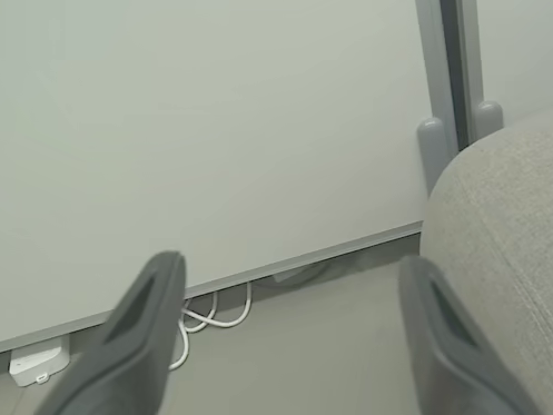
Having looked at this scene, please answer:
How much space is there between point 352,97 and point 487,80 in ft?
0.616

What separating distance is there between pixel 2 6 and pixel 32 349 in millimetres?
571

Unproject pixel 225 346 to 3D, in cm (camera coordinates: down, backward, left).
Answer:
(21.9, -84.3, 8.3)

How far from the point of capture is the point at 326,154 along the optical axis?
77.0cm

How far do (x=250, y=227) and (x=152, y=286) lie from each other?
0.726 meters

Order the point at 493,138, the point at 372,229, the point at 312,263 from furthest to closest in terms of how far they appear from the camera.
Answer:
the point at 312,263 → the point at 372,229 → the point at 493,138

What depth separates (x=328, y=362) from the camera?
75.2 cm

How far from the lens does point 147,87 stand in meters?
0.708

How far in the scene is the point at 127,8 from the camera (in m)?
0.663

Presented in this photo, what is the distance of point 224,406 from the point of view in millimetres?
740

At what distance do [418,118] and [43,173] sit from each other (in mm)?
521

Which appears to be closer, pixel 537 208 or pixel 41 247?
pixel 537 208

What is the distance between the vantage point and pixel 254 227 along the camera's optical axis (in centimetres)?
82.1

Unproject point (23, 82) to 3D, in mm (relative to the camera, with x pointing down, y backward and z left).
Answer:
(-155, -696, 318)

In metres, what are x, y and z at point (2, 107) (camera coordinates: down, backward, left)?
(-0.127, -0.710, 0.352)

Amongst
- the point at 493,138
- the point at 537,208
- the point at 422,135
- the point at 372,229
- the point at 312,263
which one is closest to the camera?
the point at 537,208

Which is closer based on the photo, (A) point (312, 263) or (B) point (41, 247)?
(B) point (41, 247)

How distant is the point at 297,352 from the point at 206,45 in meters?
0.443

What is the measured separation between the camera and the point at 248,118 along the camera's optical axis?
73.8 centimetres

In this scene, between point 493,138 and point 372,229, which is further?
point 372,229

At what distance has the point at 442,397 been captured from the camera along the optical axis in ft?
0.255

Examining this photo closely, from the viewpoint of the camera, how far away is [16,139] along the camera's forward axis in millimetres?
732

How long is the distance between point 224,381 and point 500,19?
0.620 meters
